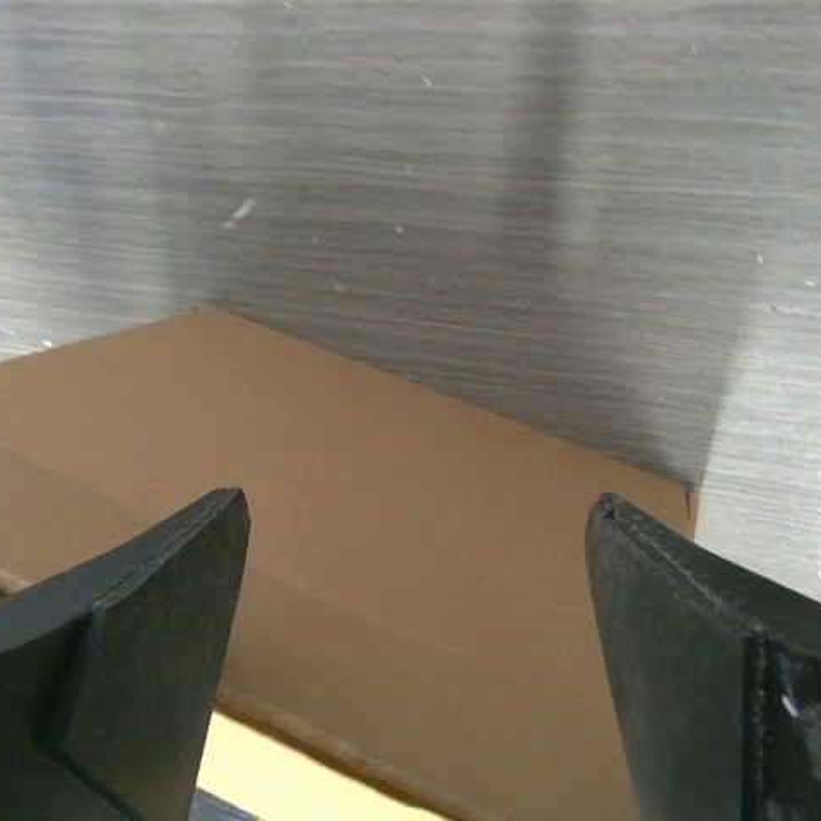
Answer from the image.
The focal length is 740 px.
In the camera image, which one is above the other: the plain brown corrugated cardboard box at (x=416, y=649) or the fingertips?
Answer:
the fingertips
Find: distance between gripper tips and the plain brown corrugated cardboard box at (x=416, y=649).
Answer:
2.1 inches
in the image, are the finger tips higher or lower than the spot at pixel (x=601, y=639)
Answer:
higher
